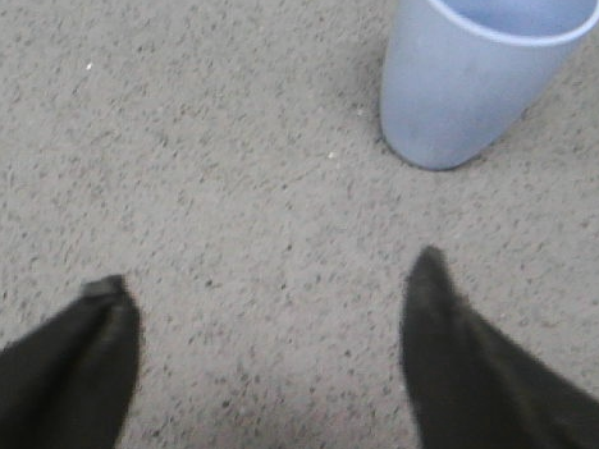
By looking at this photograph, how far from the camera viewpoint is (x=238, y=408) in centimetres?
25.9

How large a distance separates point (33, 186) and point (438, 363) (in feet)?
0.816

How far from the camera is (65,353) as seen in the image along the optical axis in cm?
8.6

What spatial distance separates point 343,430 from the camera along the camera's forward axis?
260mm

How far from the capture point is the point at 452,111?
0.269 m

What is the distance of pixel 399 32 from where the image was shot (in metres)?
0.265

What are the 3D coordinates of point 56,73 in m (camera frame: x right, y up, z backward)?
(-0.130, 0.081, -0.330)

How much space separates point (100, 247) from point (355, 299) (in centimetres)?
11.8

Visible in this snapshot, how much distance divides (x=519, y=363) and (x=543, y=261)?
0.782ft

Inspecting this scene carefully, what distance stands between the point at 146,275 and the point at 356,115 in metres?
0.141

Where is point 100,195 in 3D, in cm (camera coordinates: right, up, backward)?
(-9.5, 1.4, -29.9)

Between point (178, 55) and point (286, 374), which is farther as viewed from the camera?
point (178, 55)

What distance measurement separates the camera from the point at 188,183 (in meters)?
0.307

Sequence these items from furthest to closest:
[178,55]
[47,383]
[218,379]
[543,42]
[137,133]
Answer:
[178,55], [137,133], [218,379], [543,42], [47,383]

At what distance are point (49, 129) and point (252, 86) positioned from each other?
10.8cm

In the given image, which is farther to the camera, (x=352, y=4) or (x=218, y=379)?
(x=352, y=4)

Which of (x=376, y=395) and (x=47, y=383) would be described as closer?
(x=47, y=383)

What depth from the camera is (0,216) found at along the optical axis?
288 millimetres

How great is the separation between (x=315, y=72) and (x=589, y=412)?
29.6cm

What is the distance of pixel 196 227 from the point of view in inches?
11.65

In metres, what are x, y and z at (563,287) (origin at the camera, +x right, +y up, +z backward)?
(0.124, -0.029, -0.303)

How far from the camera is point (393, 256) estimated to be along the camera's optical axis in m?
0.301

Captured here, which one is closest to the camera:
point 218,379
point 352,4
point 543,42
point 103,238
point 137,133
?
point 543,42
